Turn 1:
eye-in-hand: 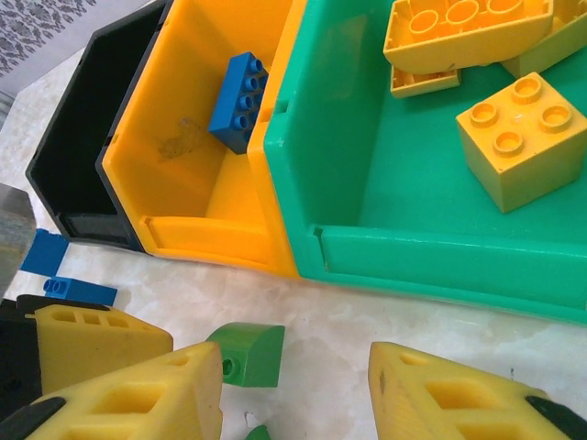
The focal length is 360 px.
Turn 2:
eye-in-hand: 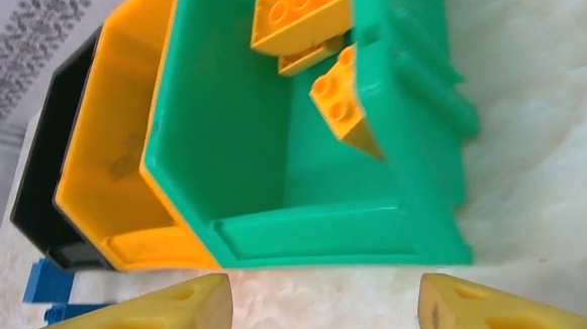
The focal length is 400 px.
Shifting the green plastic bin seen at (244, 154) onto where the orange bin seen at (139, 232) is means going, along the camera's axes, 7 cm left, 5 cm down and 3 cm forward.
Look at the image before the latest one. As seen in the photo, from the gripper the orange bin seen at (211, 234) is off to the left.
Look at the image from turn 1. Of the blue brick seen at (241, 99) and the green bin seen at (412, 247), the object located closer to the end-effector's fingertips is the green bin.
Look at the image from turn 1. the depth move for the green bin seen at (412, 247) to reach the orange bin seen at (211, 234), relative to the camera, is farther
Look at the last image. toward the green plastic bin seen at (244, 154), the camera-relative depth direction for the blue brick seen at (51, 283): closer
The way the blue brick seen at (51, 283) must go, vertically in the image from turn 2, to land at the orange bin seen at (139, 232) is up.
